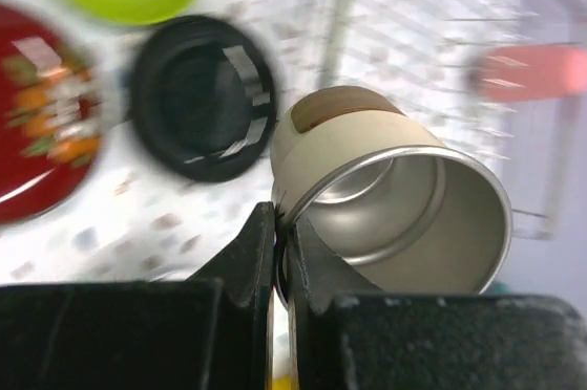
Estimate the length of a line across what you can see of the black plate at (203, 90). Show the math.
Actual span: about 14.0 cm
Edges: (169, 167), (238, 29)
Apparent span = sqrt((238 - 169)^2 + (167 - 29)^2) = 154 px
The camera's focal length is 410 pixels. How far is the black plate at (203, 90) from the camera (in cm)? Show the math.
Distance = focal length * actual span / apparent span = 410 * 14.0 / 154 = 37.3 cm
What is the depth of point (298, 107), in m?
0.177
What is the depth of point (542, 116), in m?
0.627
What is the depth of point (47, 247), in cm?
32.7
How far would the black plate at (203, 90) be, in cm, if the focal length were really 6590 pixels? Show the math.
Distance = focal length * actual span / apparent span = 6590 * 14.0 / 154 = 599.1 cm
